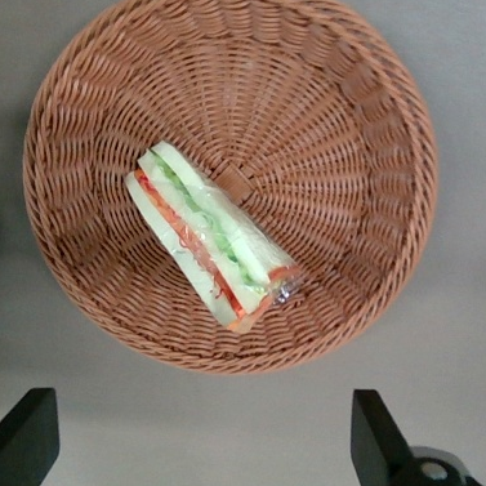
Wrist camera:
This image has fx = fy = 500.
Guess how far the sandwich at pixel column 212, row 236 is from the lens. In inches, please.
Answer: 12.8 in
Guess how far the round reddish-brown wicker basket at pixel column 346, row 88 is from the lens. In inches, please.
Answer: 14.2 in
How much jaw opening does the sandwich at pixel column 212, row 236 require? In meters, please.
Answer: 0.056 m
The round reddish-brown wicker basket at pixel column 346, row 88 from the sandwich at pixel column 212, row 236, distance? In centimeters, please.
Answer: 14.7 cm
